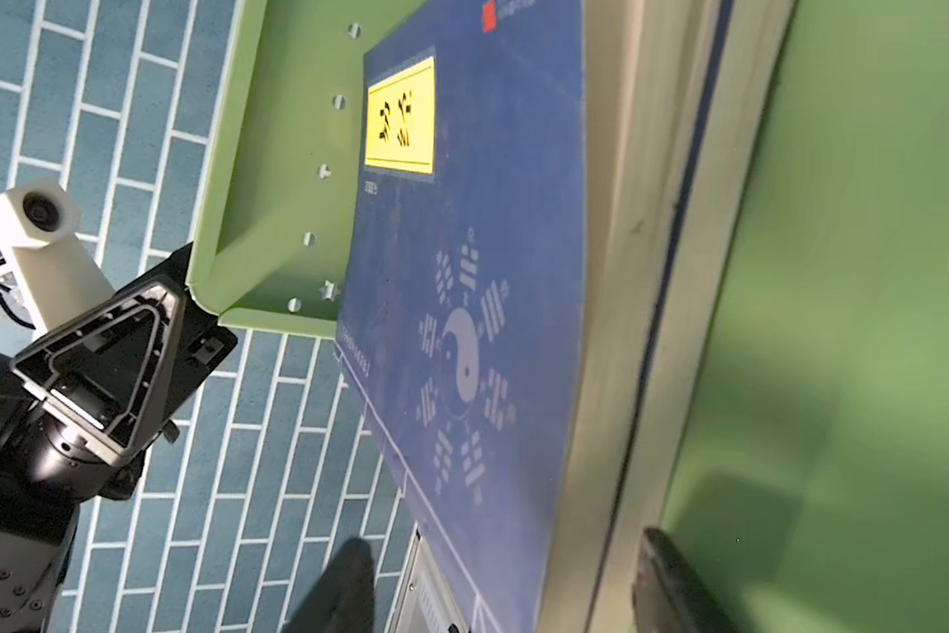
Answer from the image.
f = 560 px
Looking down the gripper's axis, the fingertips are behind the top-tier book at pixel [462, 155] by 0.069 m.
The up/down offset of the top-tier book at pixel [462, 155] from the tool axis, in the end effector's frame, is 0.044 m up.
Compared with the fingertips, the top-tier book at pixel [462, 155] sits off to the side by 0.006 m to the left.
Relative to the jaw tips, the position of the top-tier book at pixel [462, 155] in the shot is higher.
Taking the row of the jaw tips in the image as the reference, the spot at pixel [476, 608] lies below it.
